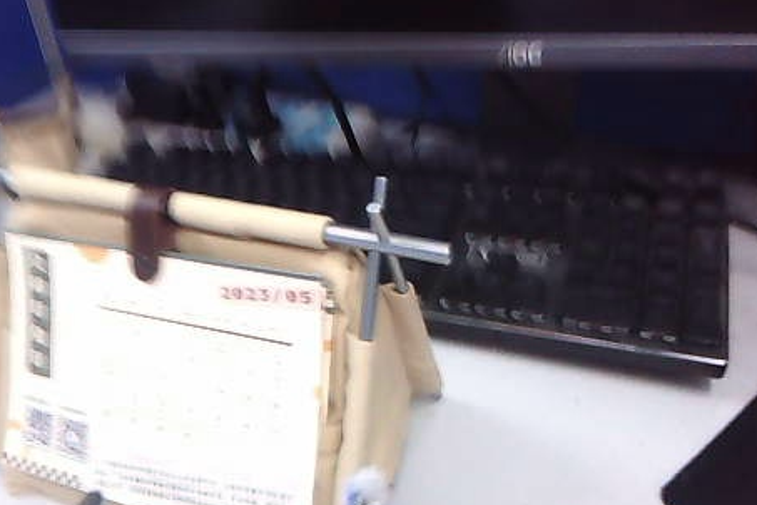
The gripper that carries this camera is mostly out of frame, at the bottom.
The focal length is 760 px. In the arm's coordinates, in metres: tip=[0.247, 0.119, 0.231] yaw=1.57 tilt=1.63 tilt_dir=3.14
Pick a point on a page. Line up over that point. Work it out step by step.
Page: pixel (172, 390)
Spot straight below the gripper: below the picture
Gap right in the picture ≈ -0.064 m
Gap up in the picture ≈ 0.176 m
Picture right, in the arm's axes = (cos(yaw), sin(yaw)) = (cos(1.57), sin(1.57)) = (0.001, 1.000)
Picture up, in the arm's axes = (-sin(yaw), cos(yaw)) = (-1.000, 0.001)
Move = gap right × picture right + gap up × picture up = -0.064 × (0.001, 1.000) + 0.176 × (-1.000, 0.001) = (-0.176, -0.064) m
New position = tip + move = (0.247, 0.119) + (-0.176, -0.064) = (0.071, 0.055) m
Distance to move = √((-0.176)² + (-0.064)²) = 0.187 m
Lined up before the move (within 0.02 m)? 0.187 ≥ 0.02, so no
